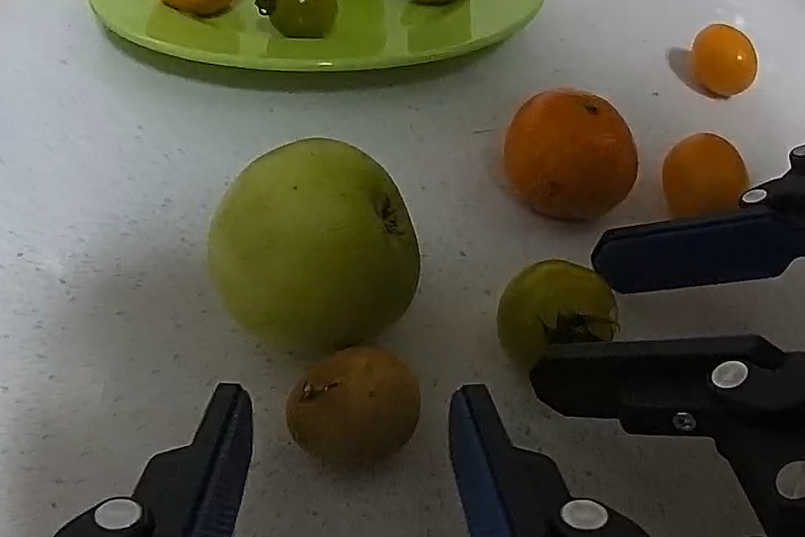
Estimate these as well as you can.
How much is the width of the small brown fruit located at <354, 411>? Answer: About 1.0 inches.
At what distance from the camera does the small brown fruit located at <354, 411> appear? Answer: About 4.6 inches.
